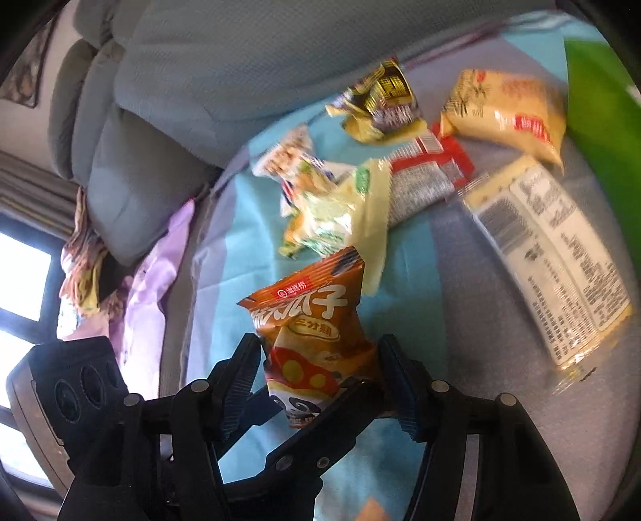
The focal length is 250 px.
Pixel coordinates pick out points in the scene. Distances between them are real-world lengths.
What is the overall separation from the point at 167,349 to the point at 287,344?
0.347 meters

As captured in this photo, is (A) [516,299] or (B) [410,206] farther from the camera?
(B) [410,206]

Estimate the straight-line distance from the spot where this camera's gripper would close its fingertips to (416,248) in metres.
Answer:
0.076

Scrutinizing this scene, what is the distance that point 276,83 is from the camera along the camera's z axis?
0.232m

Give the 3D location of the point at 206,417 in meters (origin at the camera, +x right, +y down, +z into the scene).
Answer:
(-0.036, 0.046, 0.064)

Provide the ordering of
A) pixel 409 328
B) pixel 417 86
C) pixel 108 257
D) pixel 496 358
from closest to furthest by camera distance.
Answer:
pixel 496 358 < pixel 409 328 < pixel 417 86 < pixel 108 257

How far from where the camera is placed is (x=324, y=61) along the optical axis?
20.1 centimetres

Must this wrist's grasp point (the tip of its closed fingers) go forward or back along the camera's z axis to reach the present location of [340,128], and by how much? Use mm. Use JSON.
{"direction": "forward", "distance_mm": 94}

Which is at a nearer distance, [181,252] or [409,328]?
[409,328]

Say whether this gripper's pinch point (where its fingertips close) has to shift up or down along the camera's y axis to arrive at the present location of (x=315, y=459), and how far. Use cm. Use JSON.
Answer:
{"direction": "down", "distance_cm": 2.8}

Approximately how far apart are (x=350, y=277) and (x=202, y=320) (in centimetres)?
25.5

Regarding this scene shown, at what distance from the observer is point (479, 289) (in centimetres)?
10.6

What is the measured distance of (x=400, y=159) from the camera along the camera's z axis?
14.1 cm

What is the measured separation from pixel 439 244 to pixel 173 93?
0.383 metres

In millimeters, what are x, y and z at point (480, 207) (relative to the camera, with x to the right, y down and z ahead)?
(80, -33, 101)

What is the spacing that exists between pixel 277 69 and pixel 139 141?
0.306 meters

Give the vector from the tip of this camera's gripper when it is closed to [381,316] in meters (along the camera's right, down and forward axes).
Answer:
(0.035, -0.012, 0.010)

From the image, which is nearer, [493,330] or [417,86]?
[493,330]

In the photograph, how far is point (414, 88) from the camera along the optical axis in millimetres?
174

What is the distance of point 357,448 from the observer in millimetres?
119

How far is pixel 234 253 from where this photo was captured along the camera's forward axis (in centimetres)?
27.6

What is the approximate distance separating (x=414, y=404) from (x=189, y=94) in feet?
1.310

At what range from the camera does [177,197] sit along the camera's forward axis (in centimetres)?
41.7

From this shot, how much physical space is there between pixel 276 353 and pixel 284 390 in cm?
1.9

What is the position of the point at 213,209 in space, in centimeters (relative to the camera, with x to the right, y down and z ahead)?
(-19.1, -11.8, 40.8)

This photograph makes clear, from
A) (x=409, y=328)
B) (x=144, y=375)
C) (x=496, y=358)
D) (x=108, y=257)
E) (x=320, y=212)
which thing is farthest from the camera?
(x=108, y=257)

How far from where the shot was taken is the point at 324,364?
10.0cm
